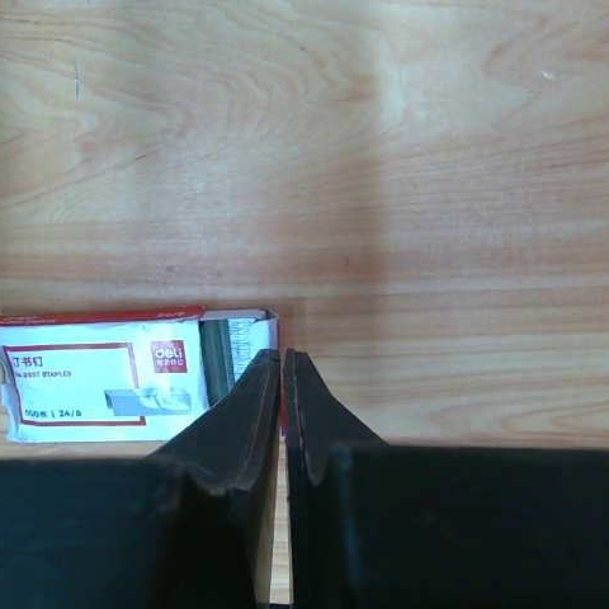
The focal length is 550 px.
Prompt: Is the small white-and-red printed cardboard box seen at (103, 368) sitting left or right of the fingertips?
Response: Left.

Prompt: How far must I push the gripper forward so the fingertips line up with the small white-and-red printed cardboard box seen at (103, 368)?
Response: Roughly 0.5 centimetres.

